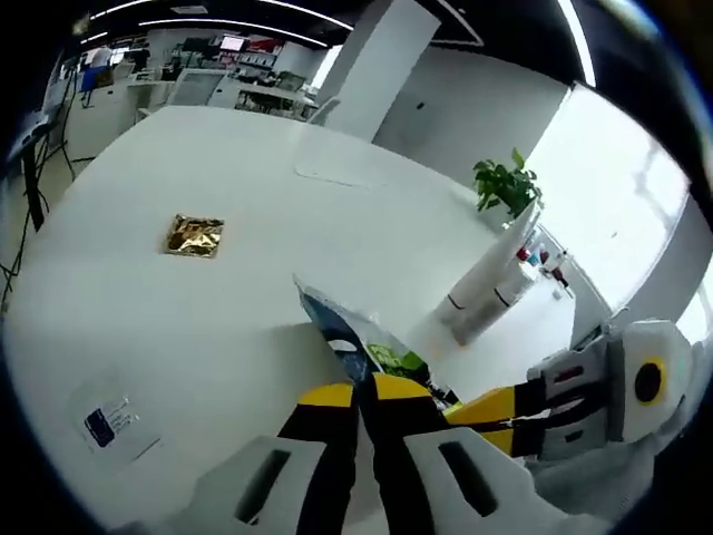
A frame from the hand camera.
How much distance separates the camera from the spot at (233, 301)?
Options: 4.3 cm | 8.8 cm | 2.1 cm | 18.1 cm

18.1 cm

How far is the gold foil sachet located at (195, 236) from the spot at (340, 200)?
Options: 26.1 cm | 45.5 cm

26.1 cm

The gold foil sachet located at (195, 236) — depth?
Options: 10.2 cm | 20.2 cm

20.2 cm

Checking: how far is the spot at (413, 109) from my camera right now?
Options: 288.2 cm | 164.1 cm

288.2 cm

From where the camera stands, is the spot at (501, 404) or the spot at (271, 404) closer?
Options: the spot at (271, 404) | the spot at (501, 404)

the spot at (501, 404)

